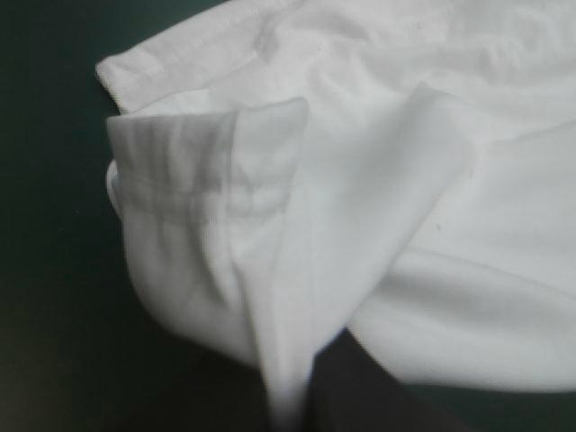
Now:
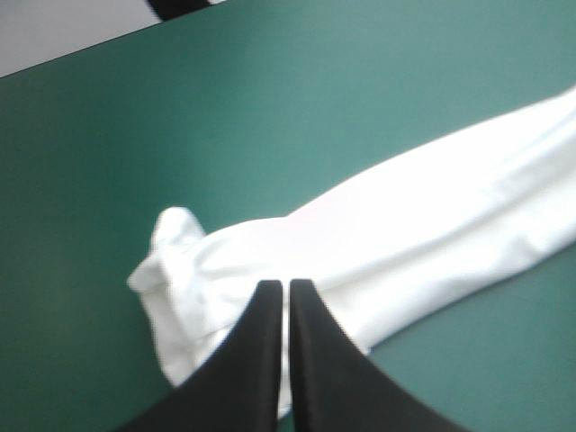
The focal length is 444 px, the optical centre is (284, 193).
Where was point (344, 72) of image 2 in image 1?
out of view
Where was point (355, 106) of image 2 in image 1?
out of view
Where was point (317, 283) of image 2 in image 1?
[291, 79]
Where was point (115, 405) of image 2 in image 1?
[31, 146]
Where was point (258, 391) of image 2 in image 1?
on the gripper
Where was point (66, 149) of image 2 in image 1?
out of view
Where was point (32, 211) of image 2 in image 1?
out of view
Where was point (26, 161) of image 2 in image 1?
out of view
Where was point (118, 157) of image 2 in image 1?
out of view
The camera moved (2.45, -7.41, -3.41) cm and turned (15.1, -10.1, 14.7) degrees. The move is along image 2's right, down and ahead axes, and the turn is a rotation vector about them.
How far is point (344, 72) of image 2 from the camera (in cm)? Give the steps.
In image 1: out of view, so can't triangulate
Estimated depth ≈ 45.5 cm
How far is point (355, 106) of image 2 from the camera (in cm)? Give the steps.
In image 1: out of view, so can't triangulate
Estimated depth ≈ 43.3 cm
